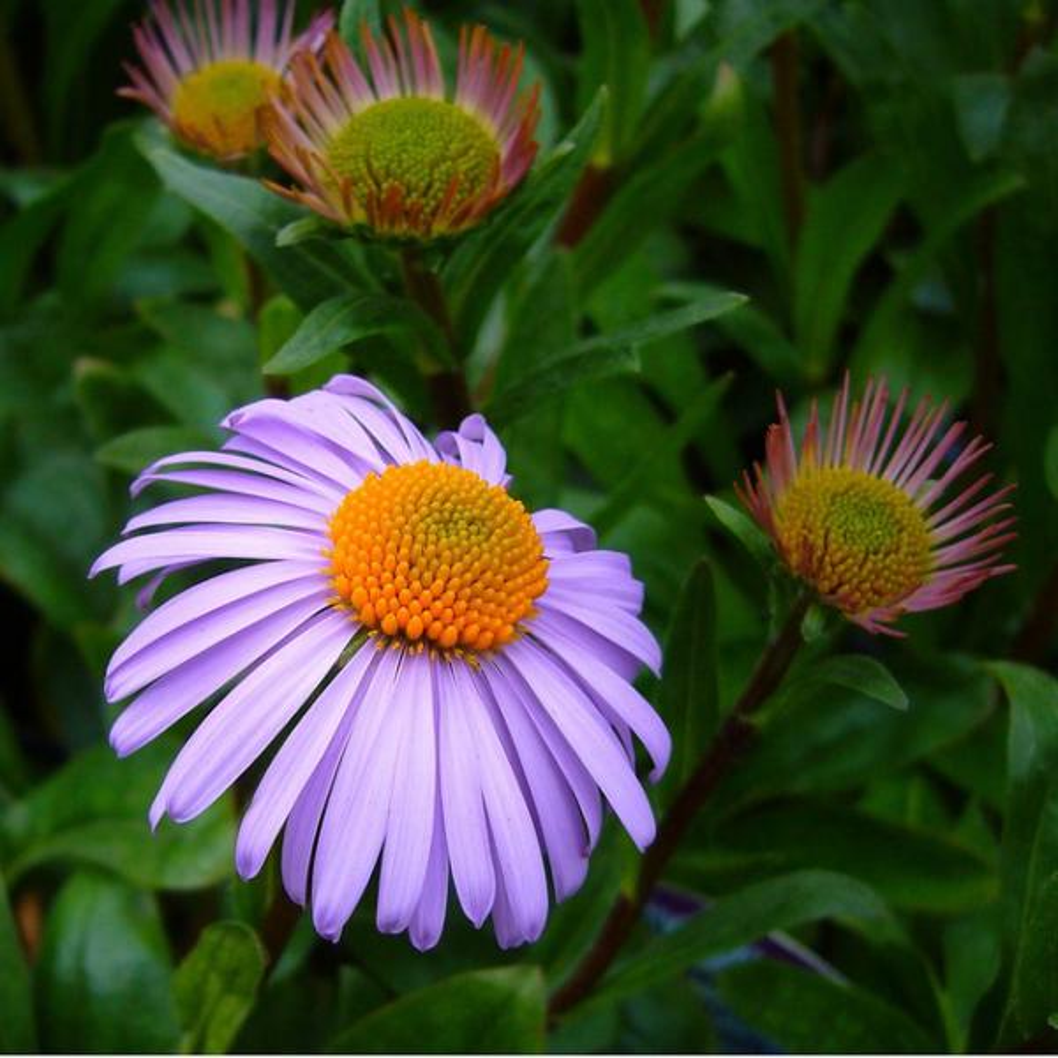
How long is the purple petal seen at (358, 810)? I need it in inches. 0.8
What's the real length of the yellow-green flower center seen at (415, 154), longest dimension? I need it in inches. 0.6
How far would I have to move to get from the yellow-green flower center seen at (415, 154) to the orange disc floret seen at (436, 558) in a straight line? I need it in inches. 1.5
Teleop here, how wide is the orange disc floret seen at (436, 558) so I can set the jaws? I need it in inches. 0.7
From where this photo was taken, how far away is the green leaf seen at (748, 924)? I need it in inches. 8.0
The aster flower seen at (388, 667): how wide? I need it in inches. 1.8
